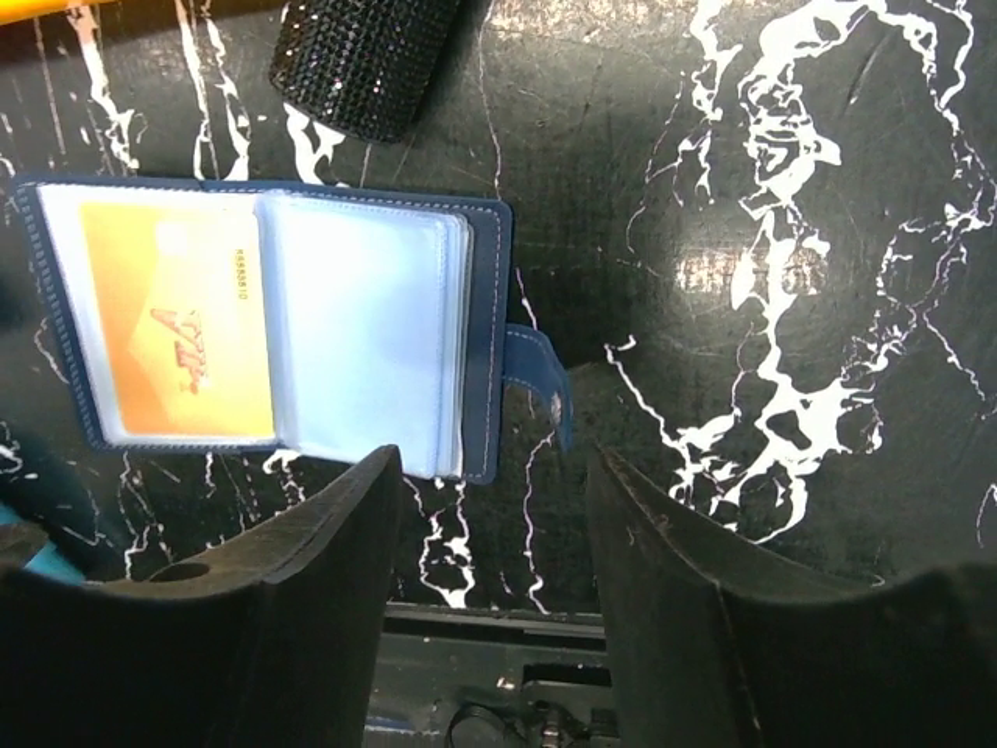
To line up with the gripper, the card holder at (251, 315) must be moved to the right in this image.
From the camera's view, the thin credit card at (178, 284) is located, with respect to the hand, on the left.
